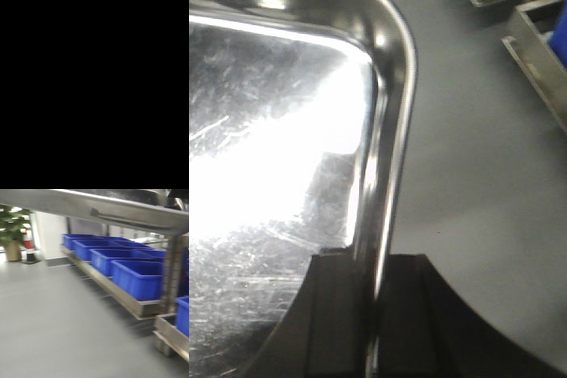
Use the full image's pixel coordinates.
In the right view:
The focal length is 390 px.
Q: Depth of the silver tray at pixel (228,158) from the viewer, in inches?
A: 5.5 inches.
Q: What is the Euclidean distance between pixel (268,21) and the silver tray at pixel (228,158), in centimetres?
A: 5.3 centimetres.
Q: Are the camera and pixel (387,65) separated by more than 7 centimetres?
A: Yes.
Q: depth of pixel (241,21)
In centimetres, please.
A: 14.1 centimetres.
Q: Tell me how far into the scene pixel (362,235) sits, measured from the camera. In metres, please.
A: 0.134 metres.
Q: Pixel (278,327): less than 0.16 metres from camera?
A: Yes.
